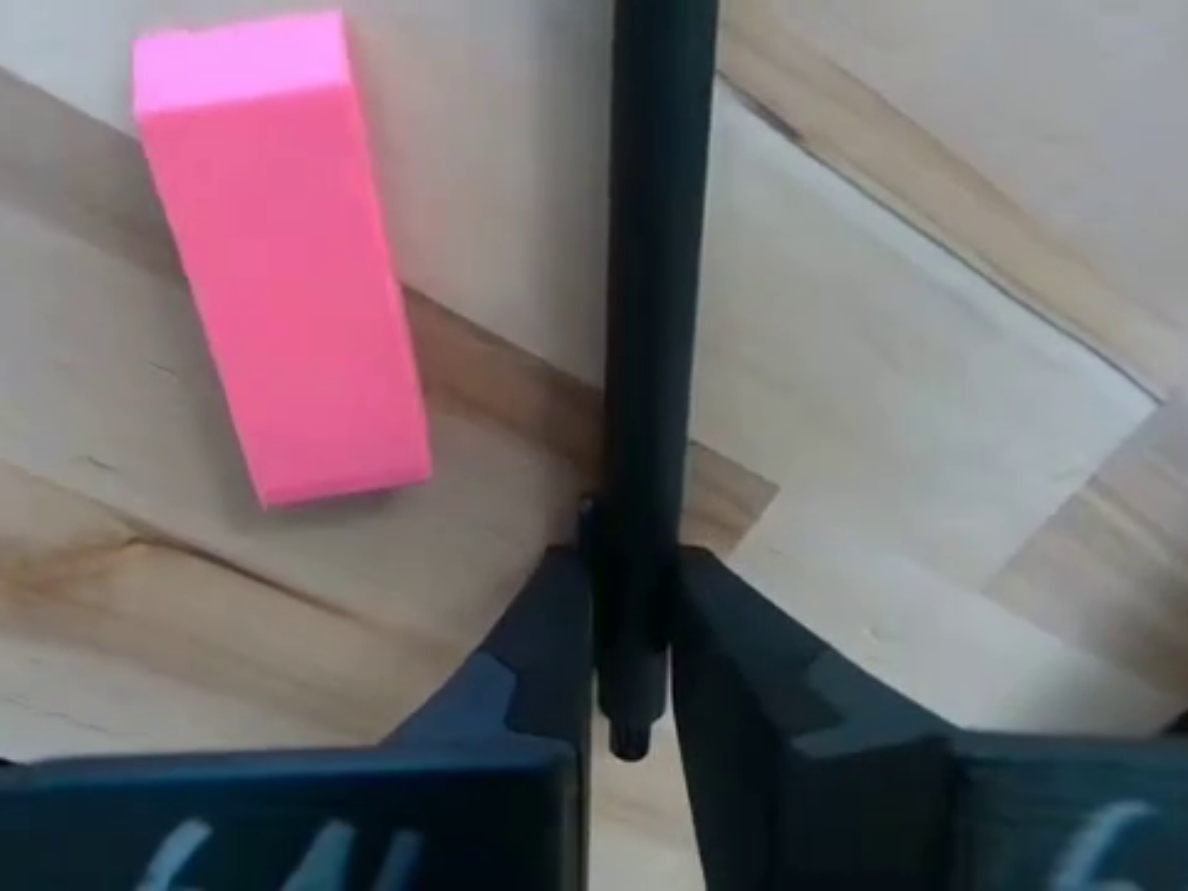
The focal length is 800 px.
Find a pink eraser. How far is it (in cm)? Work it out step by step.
Position in the image: (243, 95)
Edge pixels: (190, 279), (383, 237)
Apparent span = sqrt((383 - 190)^2 + (279 - 237)^2) = 198 px
True span: about 1.9 cm
Distance from the camera = focal length * true span / apparent span = 800 * 1.9 / 198 = 7.7 cm
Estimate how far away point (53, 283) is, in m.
0.086
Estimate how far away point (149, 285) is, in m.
0.088
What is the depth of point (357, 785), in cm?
3.5
